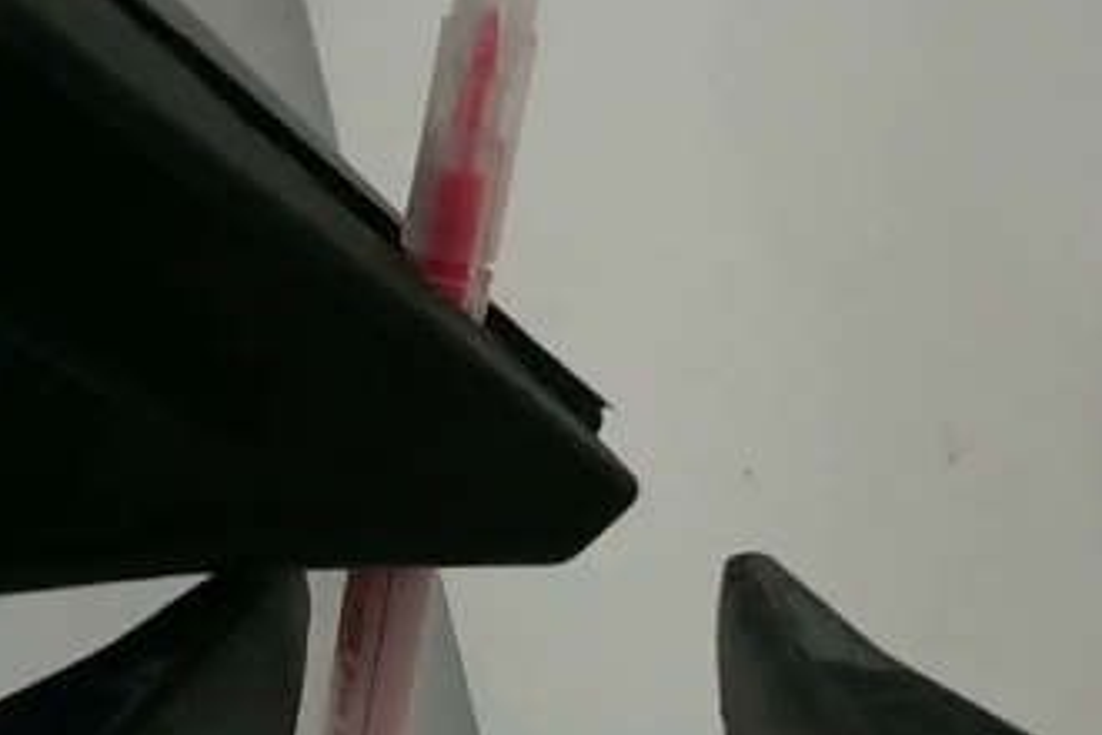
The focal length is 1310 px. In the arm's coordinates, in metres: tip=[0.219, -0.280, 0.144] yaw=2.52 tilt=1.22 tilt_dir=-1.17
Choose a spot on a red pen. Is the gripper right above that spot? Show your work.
Red pen: at (485, 55)
Where the gripper would land: (505, 582)
Offset right in the picture ≈ -0.001 m
Offset up in the picture ≈ 0.057 m
Picture right, in the arm's axes = (cos(yaw), sin(yaw)) = (cos(2.52), sin(2.52)) = (-0.813, 0.582)
Picture up, in the arm's axes = (-sin(yaw), cos(yaw)) = (-0.582, -0.813)
Move = offset right * picture right + offset up * picture up = -0.001 * (-0.813, 0.582) + 0.057 * (-0.582, -0.813) = (-0.032, -0.047) m
Goal = tip + move = (0.219, -0.280) + (-0.032, -0.047) = (0.187, -0.327) m
Length of the move = sqrt((-0.032)^2 + (-0.047)^2) = 0.057 m
Lined up (within 0.02 m)? 0.057 >= 0.02, so no
